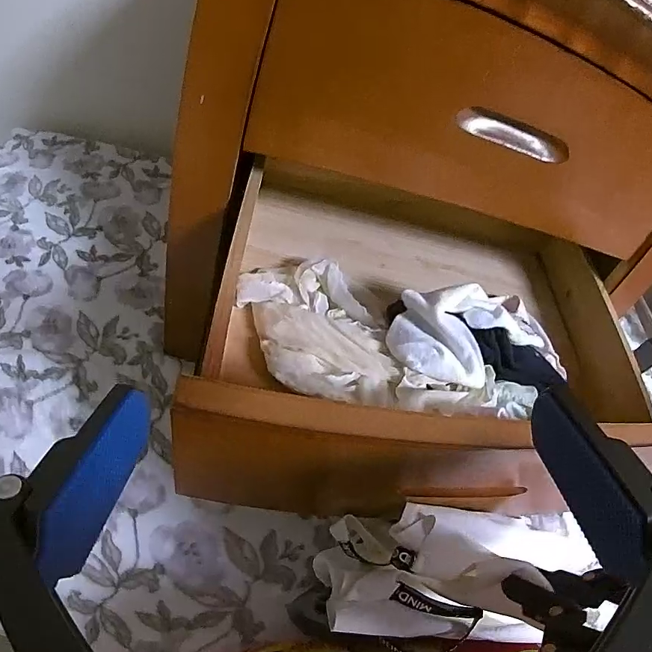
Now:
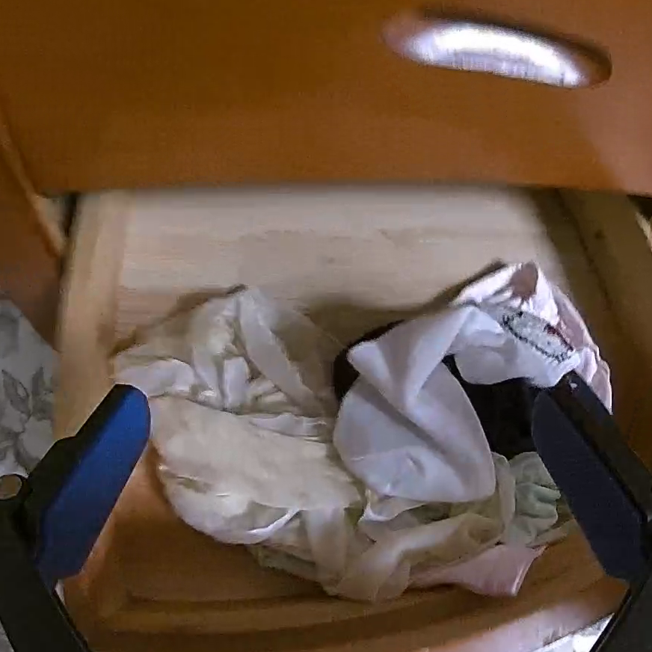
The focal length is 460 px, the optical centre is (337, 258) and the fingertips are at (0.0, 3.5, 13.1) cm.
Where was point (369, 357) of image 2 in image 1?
[413, 294]
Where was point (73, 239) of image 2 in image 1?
[242, 190]
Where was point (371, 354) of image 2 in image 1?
[414, 293]
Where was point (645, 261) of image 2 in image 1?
[598, 305]
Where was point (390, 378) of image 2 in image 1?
[426, 303]
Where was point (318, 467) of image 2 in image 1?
[373, 353]
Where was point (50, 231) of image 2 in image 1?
[231, 179]
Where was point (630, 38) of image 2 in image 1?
[582, 139]
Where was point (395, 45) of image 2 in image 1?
[457, 122]
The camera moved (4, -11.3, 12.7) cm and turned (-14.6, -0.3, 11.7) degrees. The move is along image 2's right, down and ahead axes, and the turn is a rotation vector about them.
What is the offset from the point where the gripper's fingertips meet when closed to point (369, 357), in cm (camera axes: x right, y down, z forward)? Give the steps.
In image 1: (413, 294)
Lens distortion: small
Without the rotation = (413, 294) rotated by (14.6, 0.3, -11.7) degrees = (410, 160)
Parallax in y = 160 - 357 = -197 px
Pixels from centre = 160 - 258 = -98 px
Depth = (focal length · move down - pixels from centre · move ahead) / parallax = (460 · (-11.3) - (-98) · 12.7) / (-197) = (-5198 - (-1244.6)) / (-197) = -3953.4 / (-197) = 20.1 cm
Right of the camera = (x - centre x) · depth / focal length = (369 - 337) · 20.1 / 460 = 1.4 cm
Down from the camera = (y - centre y) · depth / focal length = (357 - 258) · 20.1 / 460 = 4.3 cm
From the fingertips = (right, down, depth) - fingertips = (1.4, 4.3, 20.1) - (0.0, 3.5, 13.1) = (1.4, 0.8, 7.0) cm
Would closing now pinch that exact spot? no
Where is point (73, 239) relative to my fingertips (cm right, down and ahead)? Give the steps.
In image 1: (242, 190)
Lens distortion: large, but it has little effect on this depth
Without the rotation = (242, 190) rotated by (14.6, 0.3, -11.7) degrees = (213, 86)
Parallax in y = 86 - 239 = -153 px
Pixels from centre = 86 - 258 = -172 px
Depth = (focal length · move down - pixels from centre · move ahead) / parallax = (460 · (-11.3) - (-172) · 12.7) / (-153) = (-5198 - (-2184.4)) / (-153) = -3013.6 / (-153) = 19.7 cm
Right of the camera ≈ -12.9 cm
Down from the camera ≈ -0.9 cm
From the fingertips = (right, down, depth) - fingertips = (-12.9, -0.9, 19.7) - (0.0, 3.5, 13.1) = (-12.9, -4.4, 6.6) cm
Would closing now pinch that exact spot? no
